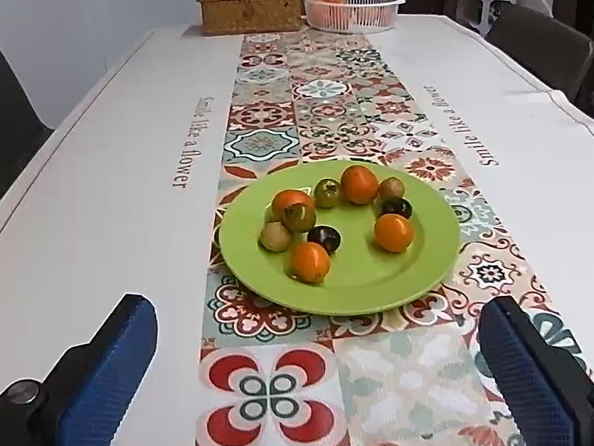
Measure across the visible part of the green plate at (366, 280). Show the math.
Physical size ~ 21.5 cm
Opposite edges: (219, 238), (459, 238)
Apparent size = 459 - 219 = 240 px
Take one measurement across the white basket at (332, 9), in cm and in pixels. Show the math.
Physical size ~ 23.3 cm
Opposite edges: (305, 11), (397, 11)
Apparent size = 397 - 305 = 92 px
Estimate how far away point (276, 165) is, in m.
0.543
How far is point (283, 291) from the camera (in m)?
0.347
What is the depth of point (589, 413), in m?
0.066
